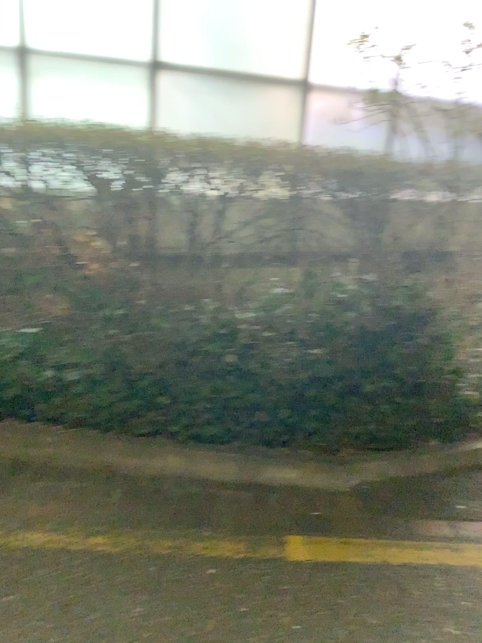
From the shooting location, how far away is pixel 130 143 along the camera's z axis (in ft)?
7.11

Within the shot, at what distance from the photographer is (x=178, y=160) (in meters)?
2.17

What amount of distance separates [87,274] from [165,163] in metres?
0.62

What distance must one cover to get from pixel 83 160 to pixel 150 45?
55.4 inches

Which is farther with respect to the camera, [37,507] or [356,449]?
[356,449]

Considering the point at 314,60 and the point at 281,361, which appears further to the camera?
the point at 314,60

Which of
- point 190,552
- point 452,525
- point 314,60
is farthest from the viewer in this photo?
point 314,60

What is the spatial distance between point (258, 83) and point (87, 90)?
1077 millimetres

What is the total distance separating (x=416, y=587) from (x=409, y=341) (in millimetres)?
1017

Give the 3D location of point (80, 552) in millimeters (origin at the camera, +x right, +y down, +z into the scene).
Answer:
(-600, 894, 2006)

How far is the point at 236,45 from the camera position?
335 cm

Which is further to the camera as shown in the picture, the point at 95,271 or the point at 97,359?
the point at 97,359

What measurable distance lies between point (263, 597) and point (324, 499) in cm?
65

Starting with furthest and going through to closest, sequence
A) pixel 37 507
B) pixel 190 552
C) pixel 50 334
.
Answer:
pixel 50 334 > pixel 37 507 > pixel 190 552

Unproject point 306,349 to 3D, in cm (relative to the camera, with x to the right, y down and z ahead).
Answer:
(31, 16, 249)

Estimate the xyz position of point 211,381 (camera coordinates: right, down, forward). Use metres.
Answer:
(-0.14, 0.32, 2.54)

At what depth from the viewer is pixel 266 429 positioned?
260 cm

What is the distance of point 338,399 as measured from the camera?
2.55 meters

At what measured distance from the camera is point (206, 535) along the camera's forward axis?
216 cm

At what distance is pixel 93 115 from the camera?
10.5ft

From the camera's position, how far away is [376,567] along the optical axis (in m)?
2.09

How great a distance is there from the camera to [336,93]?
142 inches

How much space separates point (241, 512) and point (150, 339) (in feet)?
2.93
